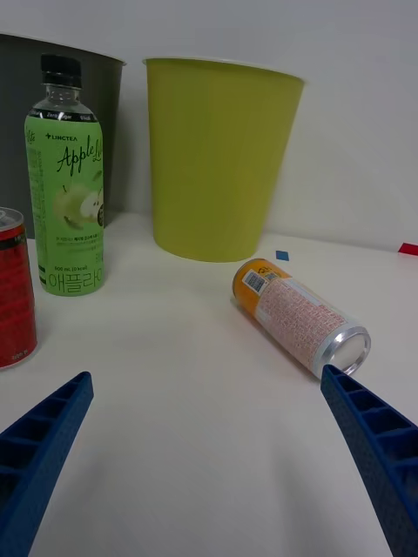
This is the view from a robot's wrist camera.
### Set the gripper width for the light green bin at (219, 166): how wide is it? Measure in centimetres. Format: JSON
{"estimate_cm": 17.0}

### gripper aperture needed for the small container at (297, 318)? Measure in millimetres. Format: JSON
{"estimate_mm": 53}

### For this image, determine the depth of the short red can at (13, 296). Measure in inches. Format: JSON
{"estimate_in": 8.7}

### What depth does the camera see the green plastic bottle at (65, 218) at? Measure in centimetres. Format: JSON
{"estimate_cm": 30.0}

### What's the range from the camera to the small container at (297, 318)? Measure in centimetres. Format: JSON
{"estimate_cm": 27.4}

